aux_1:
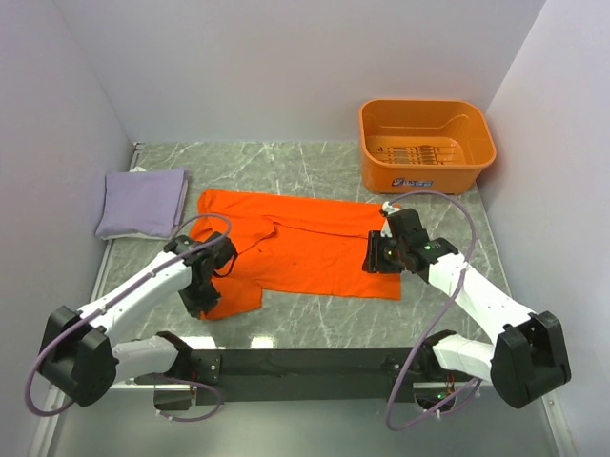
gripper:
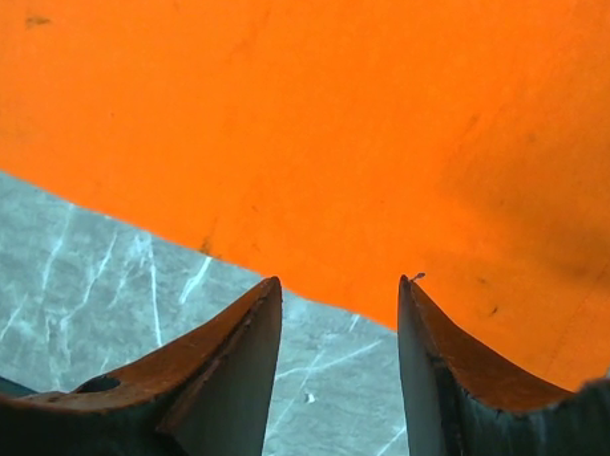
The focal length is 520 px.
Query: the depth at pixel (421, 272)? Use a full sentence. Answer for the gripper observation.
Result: The camera sees pixel (421, 272) at a depth of 21.8 cm.
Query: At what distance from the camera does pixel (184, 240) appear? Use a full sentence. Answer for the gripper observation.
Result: The depth of pixel (184, 240) is 26.5 cm.
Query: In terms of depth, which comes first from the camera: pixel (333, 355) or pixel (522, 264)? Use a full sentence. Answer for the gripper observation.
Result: Of the two, pixel (333, 355) and pixel (522, 264), the one nearest the camera is pixel (522, 264).
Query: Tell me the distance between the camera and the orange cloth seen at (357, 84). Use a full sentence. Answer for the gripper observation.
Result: The photo places the orange cloth seen at (357, 84) at a depth of 20.6 cm.
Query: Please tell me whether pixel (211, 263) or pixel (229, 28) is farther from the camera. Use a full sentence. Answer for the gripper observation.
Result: From the camera's viewpoint, the farther of pixel (211, 263) and pixel (229, 28) is pixel (211, 263).
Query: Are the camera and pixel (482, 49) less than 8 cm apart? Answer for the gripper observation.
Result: No.
